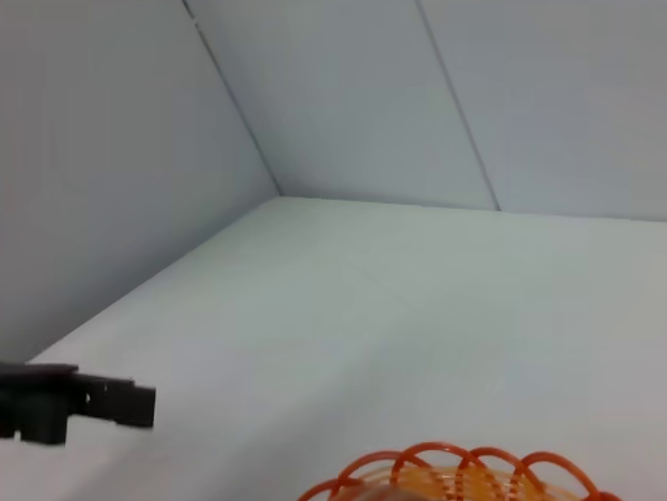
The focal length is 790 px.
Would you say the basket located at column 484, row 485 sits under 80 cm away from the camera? Yes.
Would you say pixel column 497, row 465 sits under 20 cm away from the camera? No.
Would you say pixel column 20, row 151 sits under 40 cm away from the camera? No.
